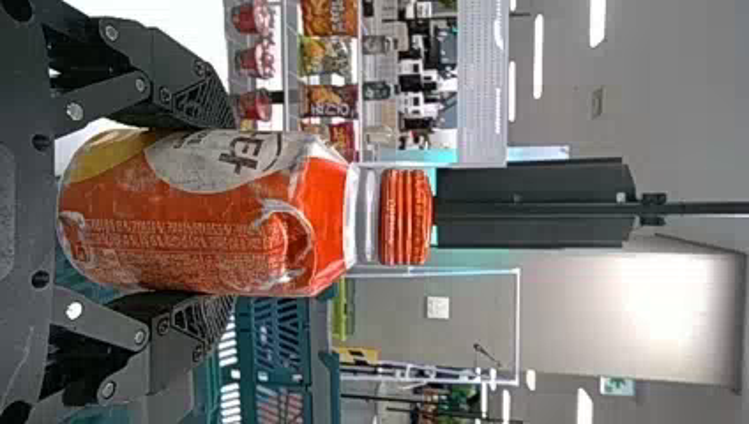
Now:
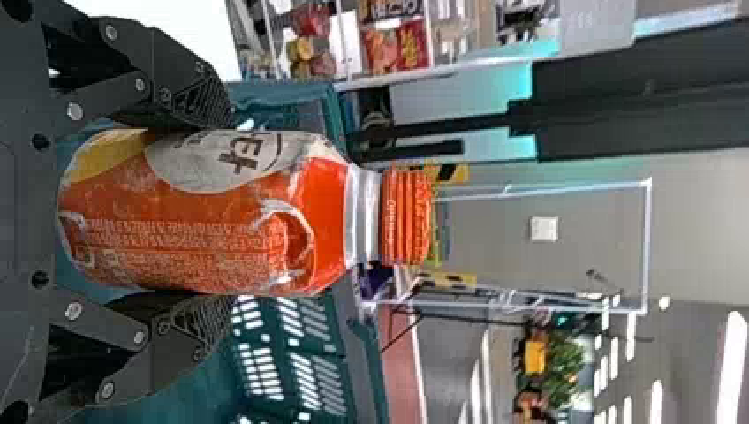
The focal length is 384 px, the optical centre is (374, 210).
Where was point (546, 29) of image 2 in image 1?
[438, 136]
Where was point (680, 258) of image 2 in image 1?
[542, 336]
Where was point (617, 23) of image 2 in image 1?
[494, 148]
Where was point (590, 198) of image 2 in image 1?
[475, 282]
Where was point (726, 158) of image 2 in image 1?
[568, 256]
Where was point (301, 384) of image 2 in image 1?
[263, 416]
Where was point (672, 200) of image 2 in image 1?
[534, 287]
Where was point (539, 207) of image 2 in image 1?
[434, 288]
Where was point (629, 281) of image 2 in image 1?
[505, 355]
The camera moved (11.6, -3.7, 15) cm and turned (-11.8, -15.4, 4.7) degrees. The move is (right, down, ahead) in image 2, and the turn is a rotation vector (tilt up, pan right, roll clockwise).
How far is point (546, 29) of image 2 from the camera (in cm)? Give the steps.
In image 1: (438, 136)
Lens distortion: small
With the camera's turn undone = (438, 136) rotated by (11.8, 15.4, -4.7) degrees = (550, 27)
Parallax in x = 550 - 546 = 4 px, too small to triangulate
Estimated depth: about 622.3 cm
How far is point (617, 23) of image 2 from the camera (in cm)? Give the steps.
In image 1: (494, 148)
Lens distortion: small
With the camera's turn undone = (494, 148) rotated by (11.8, 15.4, -4.7) degrees = (624, 31)
Parallax in y = 31 - 23 = 8 px, too small to triangulate
Estimated depth: about 111.1 cm
